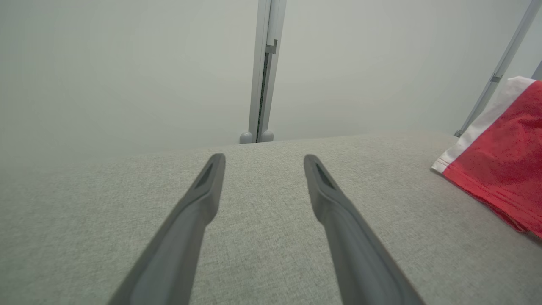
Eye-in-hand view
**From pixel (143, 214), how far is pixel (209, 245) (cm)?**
Somewhere around 7.1 cm.

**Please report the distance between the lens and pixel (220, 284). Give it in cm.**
Somewhere near 13.8 cm.

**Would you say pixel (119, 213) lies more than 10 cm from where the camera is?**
yep

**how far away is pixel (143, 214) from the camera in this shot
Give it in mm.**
That's 183 mm.

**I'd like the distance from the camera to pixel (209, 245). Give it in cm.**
Looks like 16.3 cm.

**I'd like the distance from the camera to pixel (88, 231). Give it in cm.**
Around 16.3 cm.

